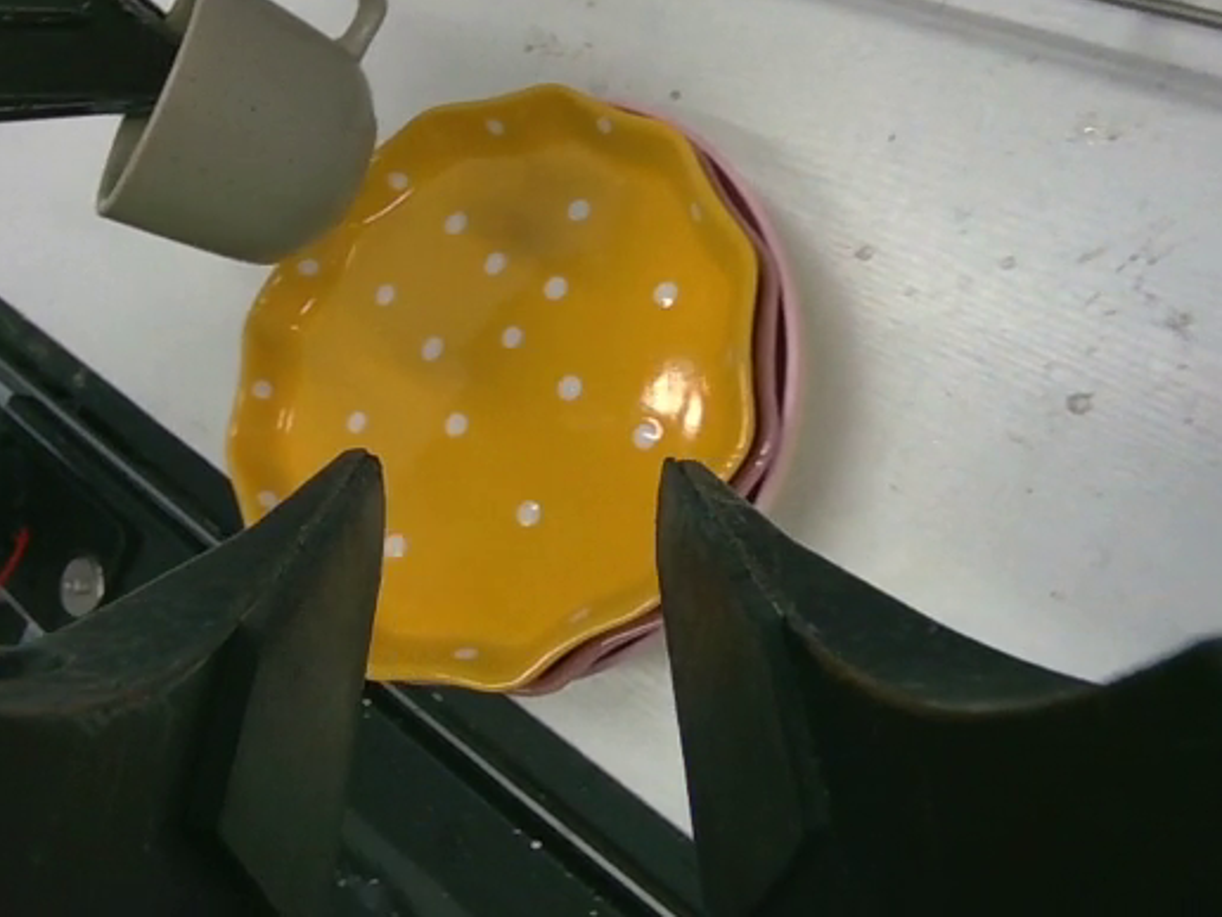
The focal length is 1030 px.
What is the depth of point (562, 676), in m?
0.29
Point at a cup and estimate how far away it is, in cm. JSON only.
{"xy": [233, 169], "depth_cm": 24.2}
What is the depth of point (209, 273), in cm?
48.9
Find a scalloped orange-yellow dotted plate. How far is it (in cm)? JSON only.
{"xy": [498, 337], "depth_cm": 34.1}
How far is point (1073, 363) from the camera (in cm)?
29.6
